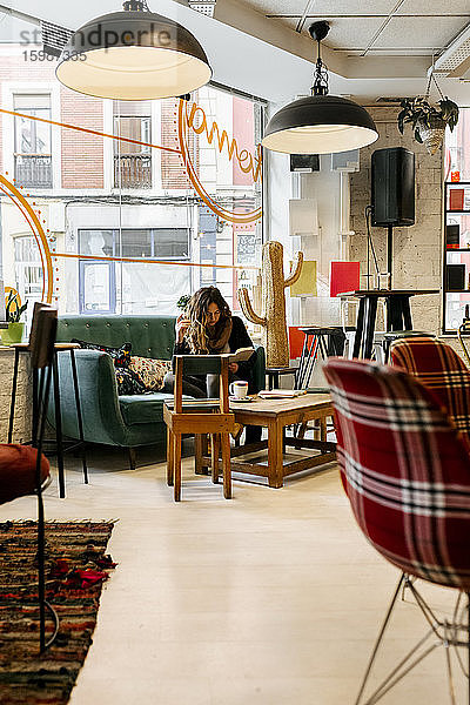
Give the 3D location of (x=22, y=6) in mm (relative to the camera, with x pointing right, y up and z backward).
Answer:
(-1355, 2211, -4938)

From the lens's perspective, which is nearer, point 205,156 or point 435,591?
point 435,591

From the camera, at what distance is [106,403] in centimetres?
470

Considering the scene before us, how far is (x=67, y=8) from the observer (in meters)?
5.01

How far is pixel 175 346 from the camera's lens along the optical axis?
5125mm

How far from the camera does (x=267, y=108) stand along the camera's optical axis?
7.32 metres

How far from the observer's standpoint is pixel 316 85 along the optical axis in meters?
4.91

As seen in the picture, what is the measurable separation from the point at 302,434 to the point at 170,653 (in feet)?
10.5

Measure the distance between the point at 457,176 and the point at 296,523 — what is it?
200 inches

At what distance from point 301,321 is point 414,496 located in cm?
583

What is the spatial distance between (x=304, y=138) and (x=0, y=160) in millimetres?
2070

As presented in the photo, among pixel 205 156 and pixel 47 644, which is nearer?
pixel 47 644

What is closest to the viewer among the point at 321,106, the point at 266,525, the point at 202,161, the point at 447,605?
the point at 447,605

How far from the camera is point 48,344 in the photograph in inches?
90.7

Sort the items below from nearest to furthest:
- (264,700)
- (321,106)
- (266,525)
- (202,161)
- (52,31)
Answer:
(264,700) → (266,525) → (321,106) → (52,31) → (202,161)

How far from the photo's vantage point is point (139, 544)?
325 cm

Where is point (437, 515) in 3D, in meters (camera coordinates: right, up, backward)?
(0.37, -0.30, -1.43)

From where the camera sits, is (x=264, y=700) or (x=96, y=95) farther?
(x=96, y=95)

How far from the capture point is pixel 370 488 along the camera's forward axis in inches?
61.8

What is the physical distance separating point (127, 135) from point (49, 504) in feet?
10.8

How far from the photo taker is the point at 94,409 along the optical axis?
473cm

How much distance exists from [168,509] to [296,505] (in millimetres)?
648

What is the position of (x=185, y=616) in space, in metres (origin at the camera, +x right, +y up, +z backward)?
(-0.16, -0.85, -2.48)
